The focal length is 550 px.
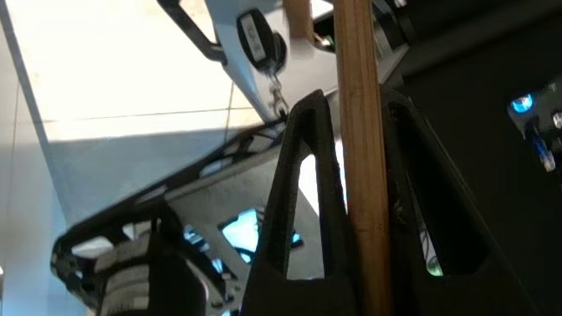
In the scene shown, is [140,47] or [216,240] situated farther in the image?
[140,47]

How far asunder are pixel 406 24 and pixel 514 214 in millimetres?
219

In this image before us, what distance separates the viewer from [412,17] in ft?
1.479

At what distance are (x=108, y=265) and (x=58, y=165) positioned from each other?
0.820 m

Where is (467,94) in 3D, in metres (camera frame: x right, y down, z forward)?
(0.122, -0.041, 0.350)

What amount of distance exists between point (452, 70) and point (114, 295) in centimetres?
29.9

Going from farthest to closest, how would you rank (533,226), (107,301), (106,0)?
1. (106,0)
2. (107,301)
3. (533,226)

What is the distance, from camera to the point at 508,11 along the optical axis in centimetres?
39.0

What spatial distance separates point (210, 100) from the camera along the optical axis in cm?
108.9

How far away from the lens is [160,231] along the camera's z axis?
44.3 centimetres

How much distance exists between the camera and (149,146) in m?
1.187

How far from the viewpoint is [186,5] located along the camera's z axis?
2.048ft

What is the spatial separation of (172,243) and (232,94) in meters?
0.672

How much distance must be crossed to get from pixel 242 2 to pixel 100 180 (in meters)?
0.788

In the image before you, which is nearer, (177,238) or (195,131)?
(177,238)

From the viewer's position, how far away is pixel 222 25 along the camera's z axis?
64.6 centimetres

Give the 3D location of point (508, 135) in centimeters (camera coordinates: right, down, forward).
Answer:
(13.5, -1.4, 31.6)

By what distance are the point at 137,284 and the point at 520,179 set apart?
0.938ft

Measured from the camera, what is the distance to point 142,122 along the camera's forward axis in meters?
1.112

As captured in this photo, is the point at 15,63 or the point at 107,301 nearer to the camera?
the point at 107,301

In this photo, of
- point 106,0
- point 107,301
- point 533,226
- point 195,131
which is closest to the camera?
point 533,226

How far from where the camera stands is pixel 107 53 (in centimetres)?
93.9

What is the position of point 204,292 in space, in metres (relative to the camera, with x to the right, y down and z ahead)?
(-0.064, 0.112, 0.464)
